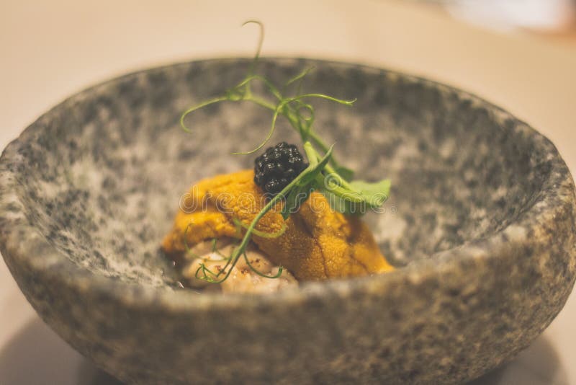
Q1. What's the depth of the white seafood piece @ <238, 271> in this frame? Answer in cm.
A1. 26.0

Q2. Estimate how far from the lens the green leaf @ <358, 197> is. Answer in cm.
A2. 26.3

Q3. How far is the sea urchin roe @ <299, 239> from me, looking through this camera? Answer in cm.
A3. 26.4

